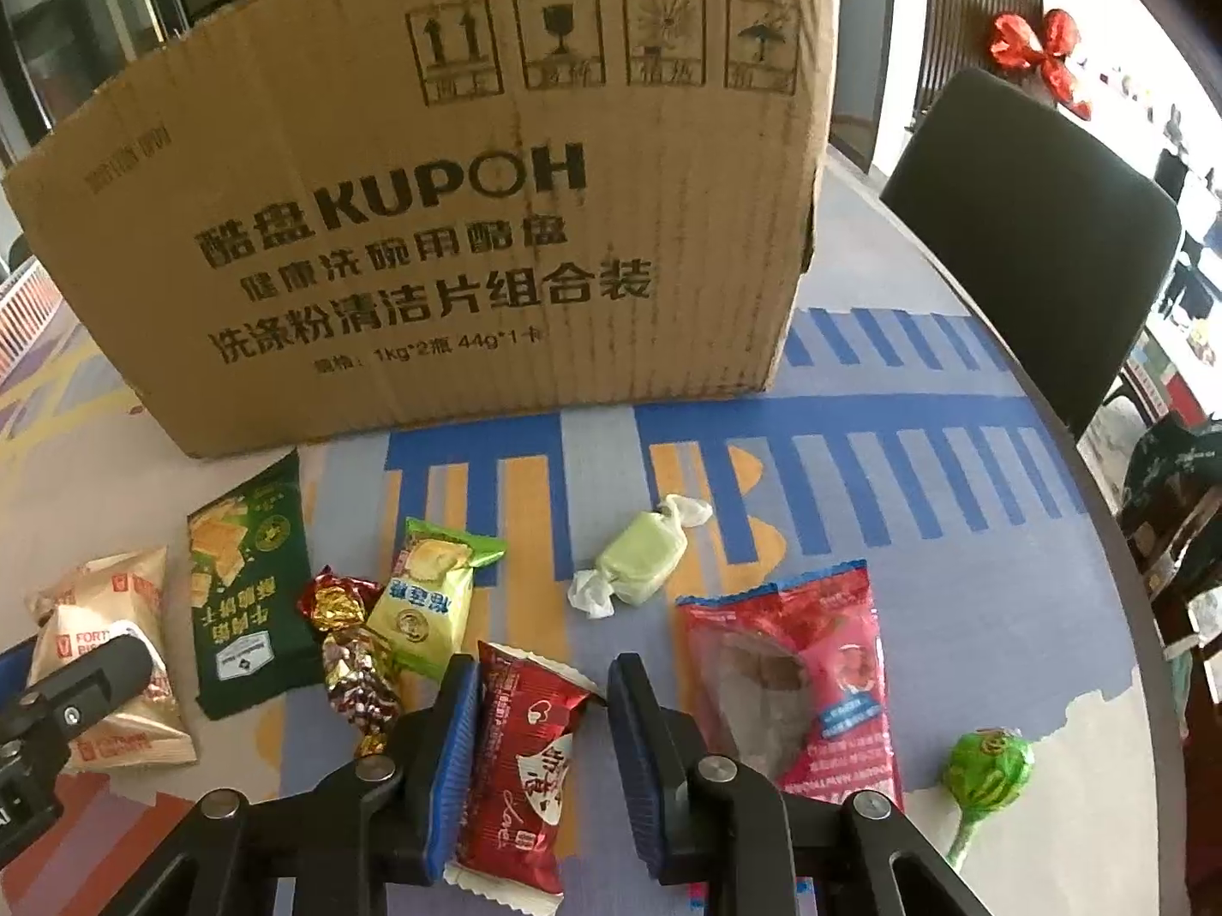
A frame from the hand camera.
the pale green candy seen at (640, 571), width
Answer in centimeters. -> 1.8 cm.
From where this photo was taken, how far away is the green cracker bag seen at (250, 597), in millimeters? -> 141 mm.
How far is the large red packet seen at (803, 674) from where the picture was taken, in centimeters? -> 10.9 cm.
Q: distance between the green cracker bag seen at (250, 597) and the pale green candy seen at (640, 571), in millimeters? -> 114 mm.
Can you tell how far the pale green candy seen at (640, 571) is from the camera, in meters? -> 0.134 m.
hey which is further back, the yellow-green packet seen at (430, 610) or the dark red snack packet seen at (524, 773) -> The yellow-green packet.
